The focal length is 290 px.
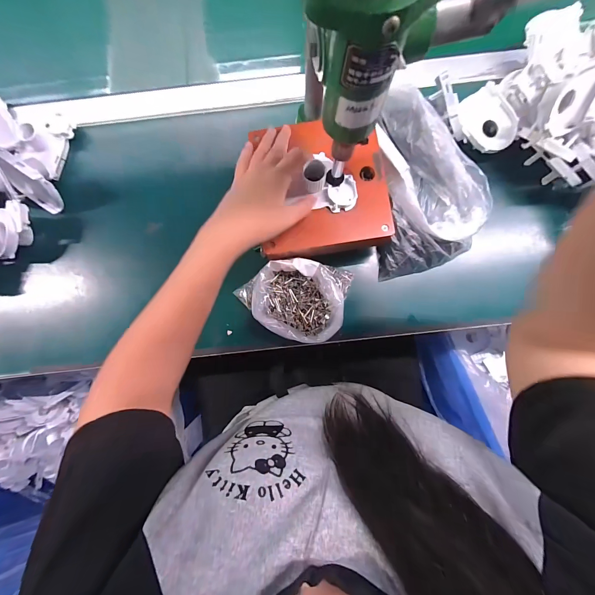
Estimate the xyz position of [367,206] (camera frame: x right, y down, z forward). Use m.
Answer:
(0.080, -0.104, 0.328)

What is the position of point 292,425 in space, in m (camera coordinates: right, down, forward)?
(-0.005, 0.140, 0.314)

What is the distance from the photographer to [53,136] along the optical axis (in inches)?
15.79

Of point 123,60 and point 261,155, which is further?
point 123,60

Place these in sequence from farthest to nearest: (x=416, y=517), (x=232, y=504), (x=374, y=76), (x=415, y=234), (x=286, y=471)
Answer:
(x=415, y=234), (x=286, y=471), (x=232, y=504), (x=416, y=517), (x=374, y=76)

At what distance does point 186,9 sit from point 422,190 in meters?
0.442

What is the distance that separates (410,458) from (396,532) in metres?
0.054

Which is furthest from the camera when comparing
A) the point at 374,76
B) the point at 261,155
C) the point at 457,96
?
the point at 457,96

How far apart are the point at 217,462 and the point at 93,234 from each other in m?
0.366

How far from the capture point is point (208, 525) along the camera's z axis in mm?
212

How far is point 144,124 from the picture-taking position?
418 millimetres

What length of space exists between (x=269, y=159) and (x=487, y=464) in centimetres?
34.2

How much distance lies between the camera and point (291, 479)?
9.83 inches

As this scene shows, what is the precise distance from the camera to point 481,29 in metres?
0.186

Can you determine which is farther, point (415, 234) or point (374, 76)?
point (415, 234)

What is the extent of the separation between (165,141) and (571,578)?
1.886 feet

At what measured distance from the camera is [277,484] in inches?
9.58

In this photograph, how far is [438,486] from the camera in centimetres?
20.7

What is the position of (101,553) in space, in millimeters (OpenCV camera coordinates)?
(-123, 161, 180)

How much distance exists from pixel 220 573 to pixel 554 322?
312 mm

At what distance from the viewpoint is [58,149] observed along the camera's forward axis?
1.332 feet

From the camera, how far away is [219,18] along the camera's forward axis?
425mm

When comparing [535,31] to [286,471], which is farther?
[535,31]
